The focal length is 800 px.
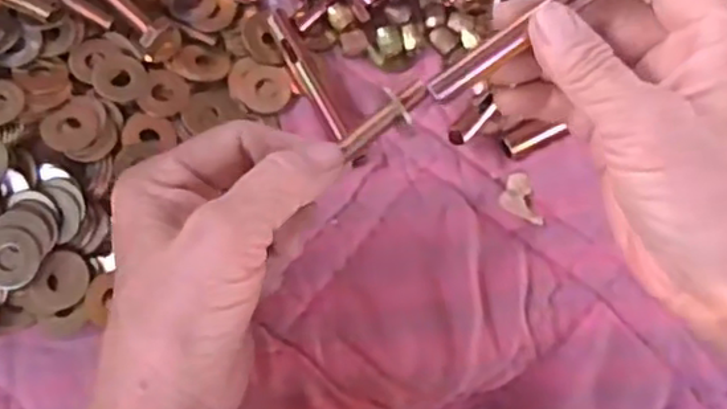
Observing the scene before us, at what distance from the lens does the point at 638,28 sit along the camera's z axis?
0.298 meters

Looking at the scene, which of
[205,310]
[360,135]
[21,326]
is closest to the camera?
[205,310]

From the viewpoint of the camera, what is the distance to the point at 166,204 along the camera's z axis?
0.906ft

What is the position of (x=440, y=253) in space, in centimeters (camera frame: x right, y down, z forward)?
(3.3, 2.1, 36.4)

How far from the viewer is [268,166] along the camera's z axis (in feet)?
0.880

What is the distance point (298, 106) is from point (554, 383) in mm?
173

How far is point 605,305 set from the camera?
366mm

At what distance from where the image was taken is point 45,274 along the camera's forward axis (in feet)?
1.098

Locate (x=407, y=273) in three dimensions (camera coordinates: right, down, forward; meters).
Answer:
(0.018, 0.029, 0.352)

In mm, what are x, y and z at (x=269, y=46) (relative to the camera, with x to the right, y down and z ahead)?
(-47, -78, 387)

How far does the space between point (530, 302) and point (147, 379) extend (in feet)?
0.585

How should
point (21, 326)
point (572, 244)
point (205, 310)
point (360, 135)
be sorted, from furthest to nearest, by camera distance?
point (572, 244) → point (21, 326) → point (360, 135) → point (205, 310)

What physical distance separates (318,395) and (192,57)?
0.168 m

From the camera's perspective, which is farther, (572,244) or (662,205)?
(572,244)

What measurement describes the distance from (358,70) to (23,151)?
0.162 metres

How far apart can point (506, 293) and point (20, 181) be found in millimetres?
217

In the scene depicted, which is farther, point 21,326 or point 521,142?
point 521,142

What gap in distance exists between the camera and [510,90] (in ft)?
1.007

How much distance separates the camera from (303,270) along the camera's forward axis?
1.176ft

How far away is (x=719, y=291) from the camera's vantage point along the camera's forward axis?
0.869 ft

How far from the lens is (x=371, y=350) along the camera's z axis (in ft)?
1.141

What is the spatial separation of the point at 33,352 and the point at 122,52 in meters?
0.141

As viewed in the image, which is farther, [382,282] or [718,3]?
[382,282]
